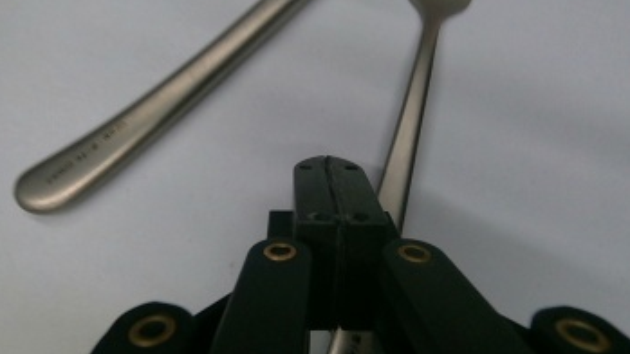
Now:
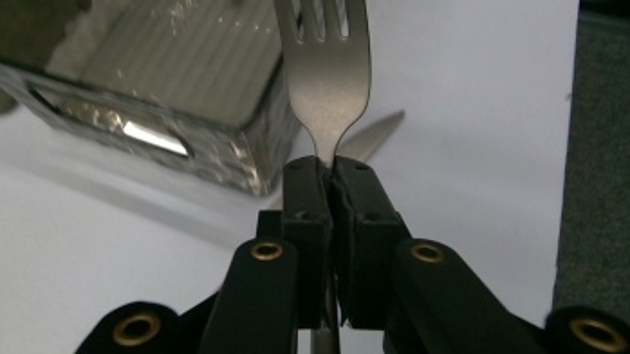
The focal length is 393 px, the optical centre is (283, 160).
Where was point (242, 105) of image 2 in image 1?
out of view
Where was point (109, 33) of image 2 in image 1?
out of view
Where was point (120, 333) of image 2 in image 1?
on the gripper
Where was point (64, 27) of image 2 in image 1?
out of view
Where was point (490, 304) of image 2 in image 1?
on the gripper
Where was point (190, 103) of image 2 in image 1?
out of view
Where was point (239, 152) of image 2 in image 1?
out of view
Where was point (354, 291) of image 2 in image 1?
on the gripper
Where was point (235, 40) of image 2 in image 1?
out of view
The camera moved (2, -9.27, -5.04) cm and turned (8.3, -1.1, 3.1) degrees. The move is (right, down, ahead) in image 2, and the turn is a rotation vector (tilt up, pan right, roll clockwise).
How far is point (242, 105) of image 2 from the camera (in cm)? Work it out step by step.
Match in image 1: out of view, so can't triangulate
Depth by eye ≈ 23.4 cm
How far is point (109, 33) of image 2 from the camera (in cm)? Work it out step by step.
Match in image 1: out of view, so can't triangulate
Depth by eye ≈ 26.4 cm
